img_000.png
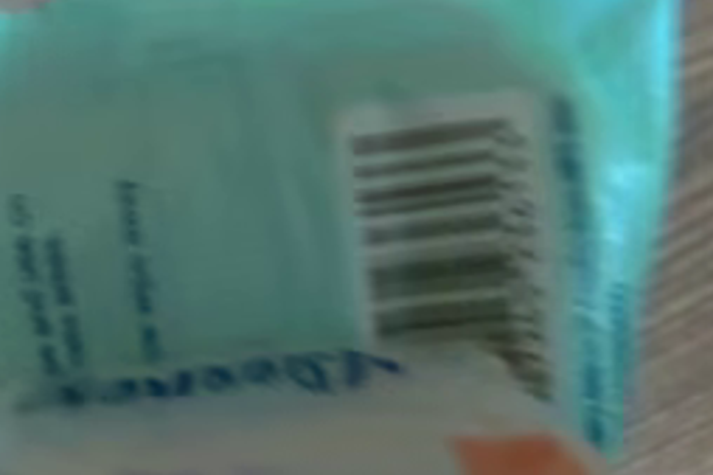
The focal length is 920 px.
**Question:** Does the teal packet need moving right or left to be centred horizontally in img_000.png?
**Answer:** right

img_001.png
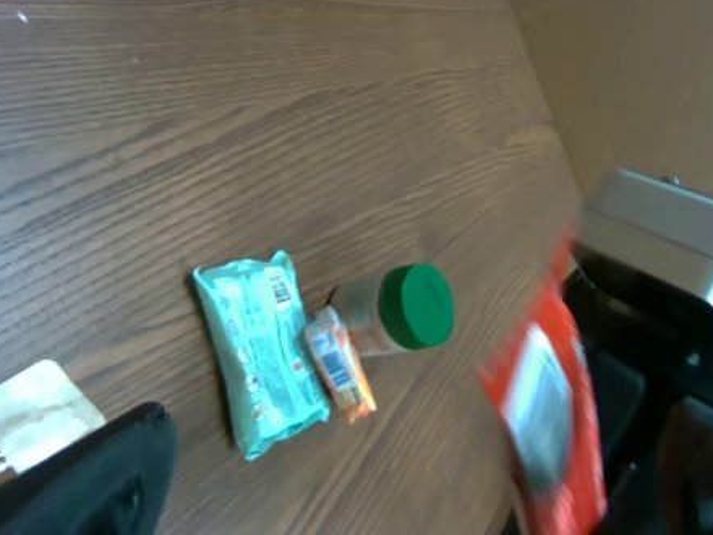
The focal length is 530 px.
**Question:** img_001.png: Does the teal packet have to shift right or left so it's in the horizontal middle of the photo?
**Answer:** right

